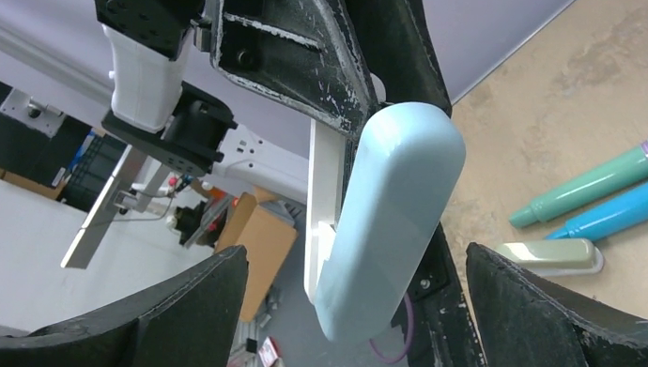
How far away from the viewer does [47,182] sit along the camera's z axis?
116.0 centimetres

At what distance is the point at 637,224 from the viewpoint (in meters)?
0.398

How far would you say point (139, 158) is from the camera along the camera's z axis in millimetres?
1239

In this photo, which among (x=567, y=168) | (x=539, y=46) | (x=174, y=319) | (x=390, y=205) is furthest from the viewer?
(x=539, y=46)

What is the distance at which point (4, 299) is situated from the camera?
7.357 ft

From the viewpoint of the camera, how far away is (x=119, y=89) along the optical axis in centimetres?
41.7

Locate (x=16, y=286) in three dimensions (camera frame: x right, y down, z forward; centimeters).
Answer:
(-165.3, 56.0, 230.1)

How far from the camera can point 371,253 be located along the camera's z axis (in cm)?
12.6

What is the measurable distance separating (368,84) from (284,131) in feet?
2.392

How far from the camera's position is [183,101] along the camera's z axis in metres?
0.505

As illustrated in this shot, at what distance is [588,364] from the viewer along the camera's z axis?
70 millimetres

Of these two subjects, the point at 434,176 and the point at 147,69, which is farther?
the point at 147,69

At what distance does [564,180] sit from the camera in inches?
19.26

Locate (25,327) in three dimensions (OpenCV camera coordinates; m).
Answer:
(-1.567, 0.760, 2.237)

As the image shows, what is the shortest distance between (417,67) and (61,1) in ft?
2.589

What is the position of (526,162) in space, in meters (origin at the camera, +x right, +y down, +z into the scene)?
(0.284, -0.029, 0.550)

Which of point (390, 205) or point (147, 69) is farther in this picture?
point (147, 69)

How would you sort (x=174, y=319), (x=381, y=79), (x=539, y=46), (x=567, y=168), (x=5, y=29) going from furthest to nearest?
1. (x=5, y=29)
2. (x=539, y=46)
3. (x=567, y=168)
4. (x=381, y=79)
5. (x=174, y=319)

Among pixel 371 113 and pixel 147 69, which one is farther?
pixel 147 69

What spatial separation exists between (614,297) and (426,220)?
39.0cm

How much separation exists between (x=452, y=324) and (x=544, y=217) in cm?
18.3

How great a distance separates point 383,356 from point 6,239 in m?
2.564

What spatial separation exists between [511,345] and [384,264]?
44 mm
